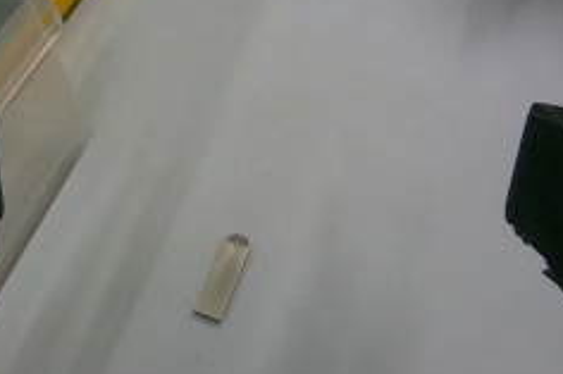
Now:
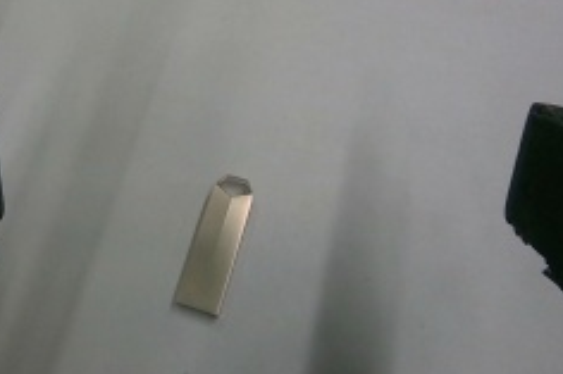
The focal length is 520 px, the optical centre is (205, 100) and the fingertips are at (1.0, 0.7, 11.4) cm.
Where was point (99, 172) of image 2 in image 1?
[150, 230]
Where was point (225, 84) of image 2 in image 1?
[239, 174]
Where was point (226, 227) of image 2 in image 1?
[230, 265]
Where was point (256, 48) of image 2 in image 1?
[263, 151]
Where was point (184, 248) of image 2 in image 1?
[202, 279]
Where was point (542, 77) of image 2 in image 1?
[476, 168]
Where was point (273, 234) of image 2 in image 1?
[261, 273]
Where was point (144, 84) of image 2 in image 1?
[186, 174]
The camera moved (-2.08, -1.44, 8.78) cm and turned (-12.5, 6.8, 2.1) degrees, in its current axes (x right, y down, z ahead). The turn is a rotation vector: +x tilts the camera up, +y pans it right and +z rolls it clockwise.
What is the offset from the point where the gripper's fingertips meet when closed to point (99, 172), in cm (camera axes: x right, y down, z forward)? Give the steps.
Match in image 1: (150, 230)
Lens distortion: small
Without the rotation = (150, 230) rotated by (12.5, -6.8, -2.1) degrees = (92, 118)
Parallax in y = 118 - 172 = -54 px
Pixels from centre = 118 - 100 = 18 px
Depth = (focal length × move down - pixels from centre × move ahead) / parallax = (520 × (-1.44) - 18 × 8.78) / (-54) = (-748.8 - 158.04) / (-54) = -906.84 / (-54) = 16.8 cm
Right of the camera = (x - centre x) × depth / focal length = (99 - 205) × 16.8 / 520 = -3.4 cm
Down from the camera = (y - centre y) × depth / focal length = (172 - 100) × 16.8 / 520 = 2.3 cm
Offset = (right, down, depth) - fingertips = (-3.4, 2.3, 16.8) - (1.0, 0.7, 11.4) = (-4.4, 1.6, 5.4) cm
Would the fingertips close on that exact spot? no
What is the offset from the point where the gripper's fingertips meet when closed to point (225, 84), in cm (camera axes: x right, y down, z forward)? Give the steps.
Match in image 1: (239, 174)
Lens distortion: small
Without the rotation = (239, 174) rotated by (12.5, -6.8, -2.1) degrees = (178, 60)
Parallax in x = 178 - 225 = -47 px
Pixels from centre = 178 - 205 = -27 px
Depth = (focal length × move right - pixels from centre × move ahead) / parallax = (520 × (-2.08) - (-27) × 8.78) / (-47) = (-1081.6 - (-237.06)) / (-47) = -844.54 / (-47) = 18.0 cm
Right of the camera = (x - centre x) × depth / focal length = (225 - 205) × 18.0 / 520 = 0.7 cm
Down from the camera = (y - centre y) × depth / focal length = (84 - 100) × 18.0 / 520 = -0.6 cm
Offset = (right, down, depth) - fingertips = (0.7, -0.6, 18.0) - (1.0, 0.7, 11.4) = (-0.3, -1.3, 6.6) cm
Would the fingertips close on that exact spot? no
